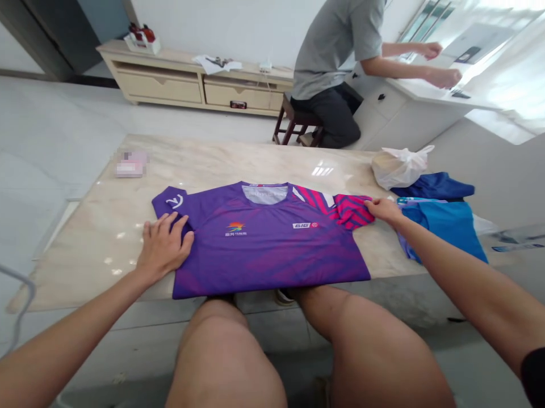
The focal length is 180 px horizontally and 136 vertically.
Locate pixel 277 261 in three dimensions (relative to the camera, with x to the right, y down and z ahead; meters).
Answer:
(0.011, 0.187, 0.433)

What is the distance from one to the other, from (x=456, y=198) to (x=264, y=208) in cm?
74.9

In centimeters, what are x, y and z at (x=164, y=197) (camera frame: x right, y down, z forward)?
(-30.6, -2.6, 49.7)

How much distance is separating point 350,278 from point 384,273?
0.10 m

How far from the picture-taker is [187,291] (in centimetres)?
36.1

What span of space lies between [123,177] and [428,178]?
1083 mm

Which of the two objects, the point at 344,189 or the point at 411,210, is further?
the point at 344,189

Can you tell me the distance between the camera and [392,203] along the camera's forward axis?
0.51m

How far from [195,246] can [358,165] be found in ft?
2.48

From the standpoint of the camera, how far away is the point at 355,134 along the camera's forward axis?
3.463 feet

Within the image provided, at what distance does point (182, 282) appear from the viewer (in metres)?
0.37

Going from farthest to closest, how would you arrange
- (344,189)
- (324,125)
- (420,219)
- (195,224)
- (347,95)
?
(347,95), (324,125), (344,189), (420,219), (195,224)

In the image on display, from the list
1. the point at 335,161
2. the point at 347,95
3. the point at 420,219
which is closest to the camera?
the point at 420,219

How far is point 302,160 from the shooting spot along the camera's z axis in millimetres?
749

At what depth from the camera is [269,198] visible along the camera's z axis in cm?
56.1

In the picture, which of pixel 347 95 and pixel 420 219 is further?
pixel 347 95

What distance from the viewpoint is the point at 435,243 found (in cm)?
33.7

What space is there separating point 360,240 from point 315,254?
6.25 inches

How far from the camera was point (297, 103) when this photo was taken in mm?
1048

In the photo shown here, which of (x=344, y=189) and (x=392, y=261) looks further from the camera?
(x=344, y=189)

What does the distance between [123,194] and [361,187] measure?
0.78m

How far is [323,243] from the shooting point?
0.49 m

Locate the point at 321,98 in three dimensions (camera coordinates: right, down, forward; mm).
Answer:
(271, -773, 984)
